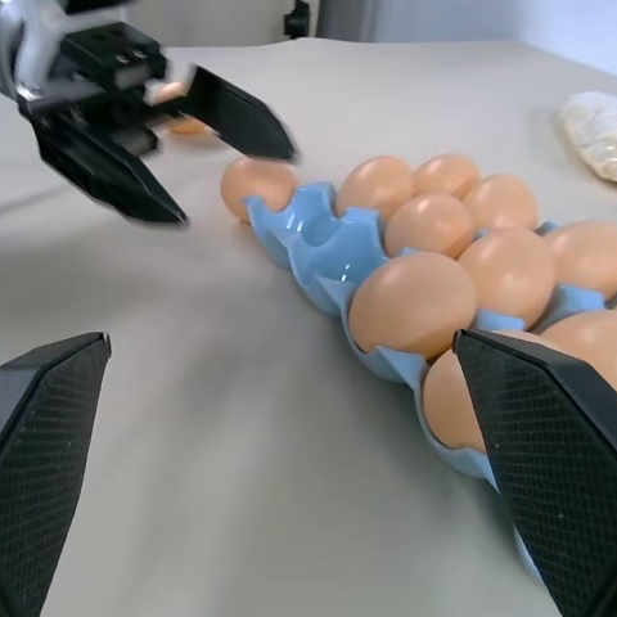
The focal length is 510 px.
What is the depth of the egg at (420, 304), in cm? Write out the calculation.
Real size ≈ 4.5 cm
Edge pixels: (354, 297), (474, 310)
Size in the image = √((474 − 354)² + (310 − 297)²) = 121 px
Depth = focal length × real size / size in the image = 510 × 4.5 / 121 = 19.0 cm
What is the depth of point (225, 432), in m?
0.193
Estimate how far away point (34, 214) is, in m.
0.309
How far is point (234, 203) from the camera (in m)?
0.288
